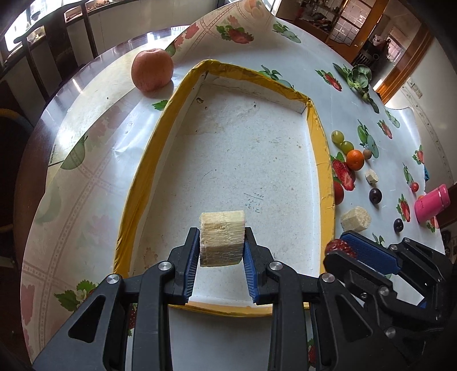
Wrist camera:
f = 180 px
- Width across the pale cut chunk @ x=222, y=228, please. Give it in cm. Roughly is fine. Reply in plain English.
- Width-wise, the pale cut chunk @ x=222, y=228 comes in at 3 cm.
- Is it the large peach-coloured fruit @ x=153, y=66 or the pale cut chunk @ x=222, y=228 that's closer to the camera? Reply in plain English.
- Checking the large peach-coloured fruit @ x=153, y=66 against the pale cut chunk @ x=222, y=228, the one with less depth is the pale cut chunk.
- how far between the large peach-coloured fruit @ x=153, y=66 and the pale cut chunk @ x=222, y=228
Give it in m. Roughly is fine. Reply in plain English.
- The estimated distance from the pale cut chunk @ x=222, y=228 to the large peach-coloured fruit @ x=153, y=66 is 0.24 m.
